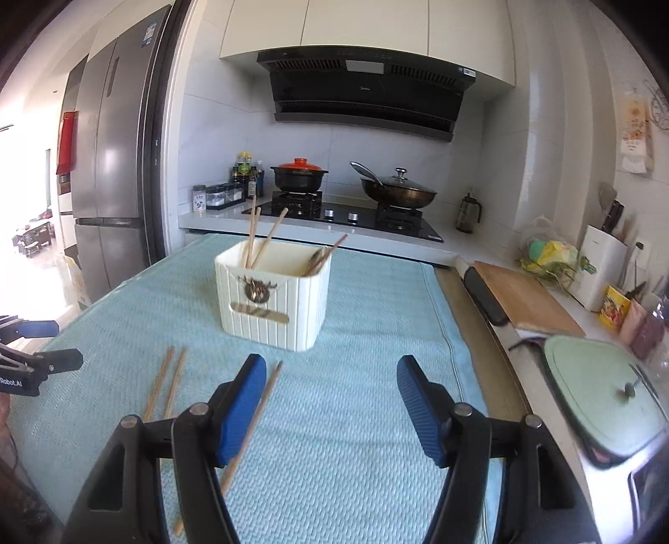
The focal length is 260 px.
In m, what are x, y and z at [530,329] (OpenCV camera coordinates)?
(0.355, 0.071, 0.351)

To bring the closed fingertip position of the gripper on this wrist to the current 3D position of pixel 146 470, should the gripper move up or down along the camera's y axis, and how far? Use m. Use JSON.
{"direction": "down", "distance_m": 0.017}

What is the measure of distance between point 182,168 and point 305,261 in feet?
2.46

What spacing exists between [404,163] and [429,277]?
2.496 ft

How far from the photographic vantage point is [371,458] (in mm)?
230

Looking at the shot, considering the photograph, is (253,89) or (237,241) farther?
(253,89)

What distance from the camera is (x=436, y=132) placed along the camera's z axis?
959 millimetres

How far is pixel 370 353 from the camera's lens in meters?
0.39

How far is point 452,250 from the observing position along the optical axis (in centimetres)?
74.7

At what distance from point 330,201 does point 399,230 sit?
1.710ft

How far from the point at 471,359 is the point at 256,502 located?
1.260ft

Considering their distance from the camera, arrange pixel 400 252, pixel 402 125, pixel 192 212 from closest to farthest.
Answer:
pixel 400 252
pixel 192 212
pixel 402 125

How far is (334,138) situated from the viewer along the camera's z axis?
3.740ft

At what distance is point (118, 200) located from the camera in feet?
2.61

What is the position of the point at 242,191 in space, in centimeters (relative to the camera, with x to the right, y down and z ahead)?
(-42.8, -47.9, 113.3)

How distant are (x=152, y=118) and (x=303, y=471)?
1.08 metres

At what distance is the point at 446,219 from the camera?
3.964 ft

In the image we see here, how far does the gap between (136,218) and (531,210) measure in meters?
1.53

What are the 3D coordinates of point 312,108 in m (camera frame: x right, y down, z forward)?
(-0.083, -0.862, 1.002)

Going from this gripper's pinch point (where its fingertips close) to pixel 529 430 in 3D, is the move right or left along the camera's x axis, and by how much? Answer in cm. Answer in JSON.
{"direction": "right", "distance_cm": 6.2}

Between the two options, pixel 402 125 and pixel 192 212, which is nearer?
pixel 192 212

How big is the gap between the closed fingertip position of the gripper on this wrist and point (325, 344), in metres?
0.28

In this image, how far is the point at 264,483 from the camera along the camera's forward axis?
193 millimetres

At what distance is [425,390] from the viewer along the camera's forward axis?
0.273 ft

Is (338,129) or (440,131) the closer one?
(440,131)

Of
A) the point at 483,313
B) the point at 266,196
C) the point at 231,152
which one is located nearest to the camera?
the point at 483,313

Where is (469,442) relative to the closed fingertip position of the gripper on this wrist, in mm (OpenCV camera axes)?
(39, 7, -73)
